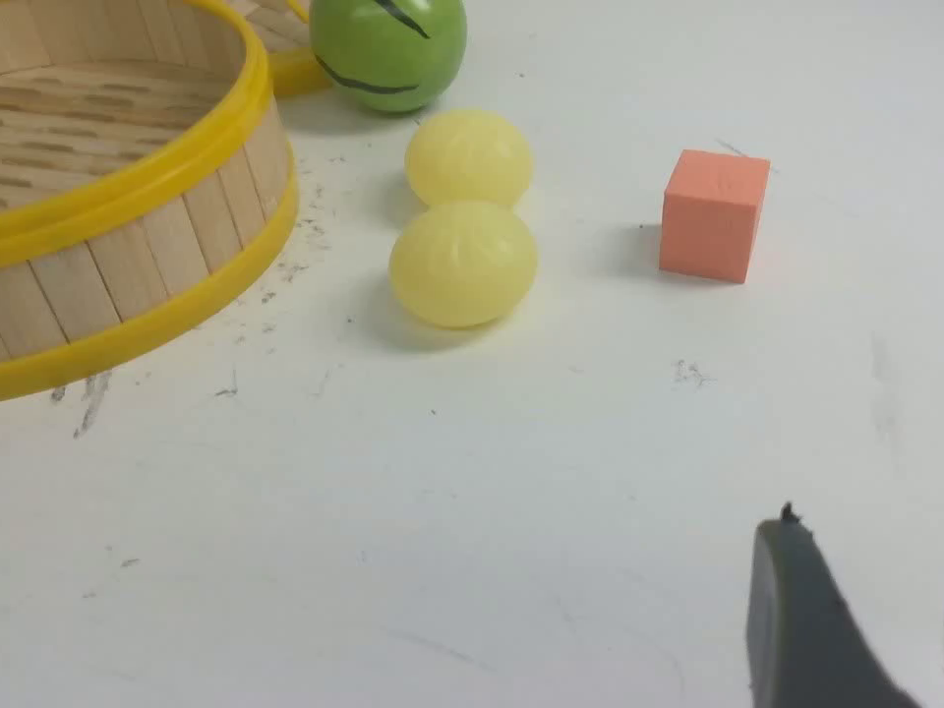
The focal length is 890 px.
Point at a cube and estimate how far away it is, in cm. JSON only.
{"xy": [712, 203], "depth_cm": 33.4}
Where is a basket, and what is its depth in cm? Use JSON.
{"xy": [91, 195], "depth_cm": 29.3}
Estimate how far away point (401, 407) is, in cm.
31.4
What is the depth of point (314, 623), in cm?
25.3
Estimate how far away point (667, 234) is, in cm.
35.1
